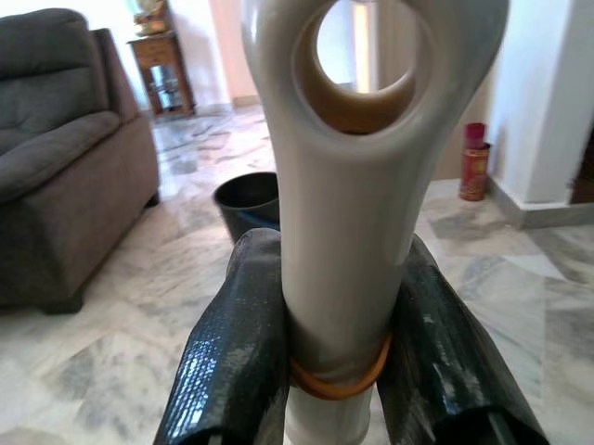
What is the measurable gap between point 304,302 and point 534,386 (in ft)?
3.472

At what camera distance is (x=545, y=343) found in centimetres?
95.6

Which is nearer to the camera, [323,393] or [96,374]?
[323,393]

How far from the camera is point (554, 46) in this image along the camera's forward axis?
3.503 ft

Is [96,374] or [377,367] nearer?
[377,367]

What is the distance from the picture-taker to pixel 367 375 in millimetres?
69

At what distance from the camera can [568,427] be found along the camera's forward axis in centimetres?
81.8

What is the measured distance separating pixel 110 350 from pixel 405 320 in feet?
4.157

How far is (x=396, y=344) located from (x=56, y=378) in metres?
1.298

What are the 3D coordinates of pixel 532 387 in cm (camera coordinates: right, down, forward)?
(54.4, 39.2, 88.3)

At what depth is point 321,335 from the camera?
6.3 centimetres

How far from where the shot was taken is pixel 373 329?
6.4 centimetres

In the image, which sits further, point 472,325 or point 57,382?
point 57,382

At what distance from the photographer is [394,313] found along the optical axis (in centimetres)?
6.6

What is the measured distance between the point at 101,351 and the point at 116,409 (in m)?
0.223

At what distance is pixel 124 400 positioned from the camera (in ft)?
3.225

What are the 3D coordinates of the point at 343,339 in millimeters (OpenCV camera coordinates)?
(7, 20, 63)
